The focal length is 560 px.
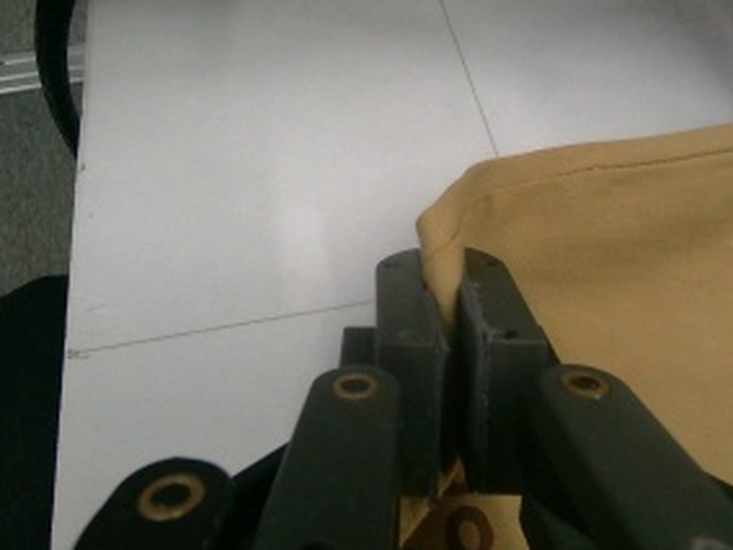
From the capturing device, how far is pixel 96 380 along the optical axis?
12.1 cm

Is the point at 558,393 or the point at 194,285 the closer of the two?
the point at 558,393

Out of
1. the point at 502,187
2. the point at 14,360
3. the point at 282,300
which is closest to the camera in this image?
the point at 502,187

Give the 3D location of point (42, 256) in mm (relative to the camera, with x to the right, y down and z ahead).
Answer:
(-492, -28, 865)

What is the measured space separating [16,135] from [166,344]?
1.02 metres

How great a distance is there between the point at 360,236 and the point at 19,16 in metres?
1.24

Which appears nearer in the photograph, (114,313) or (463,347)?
(463,347)

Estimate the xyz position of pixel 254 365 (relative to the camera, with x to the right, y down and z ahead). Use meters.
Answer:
(-0.024, 0.019, 0.122)

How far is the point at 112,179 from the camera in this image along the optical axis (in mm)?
143

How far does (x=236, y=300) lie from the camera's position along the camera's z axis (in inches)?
5.06

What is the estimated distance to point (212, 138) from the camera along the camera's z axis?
14.8 centimetres

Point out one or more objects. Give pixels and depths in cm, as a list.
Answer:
- trousers (716,290): 11.0 cm

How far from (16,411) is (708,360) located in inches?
8.85

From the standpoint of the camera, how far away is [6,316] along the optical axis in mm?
246

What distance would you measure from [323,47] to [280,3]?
0.076 feet

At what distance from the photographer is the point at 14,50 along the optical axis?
1.03 m

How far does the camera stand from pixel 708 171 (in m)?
0.11

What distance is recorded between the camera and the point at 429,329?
0.08 meters
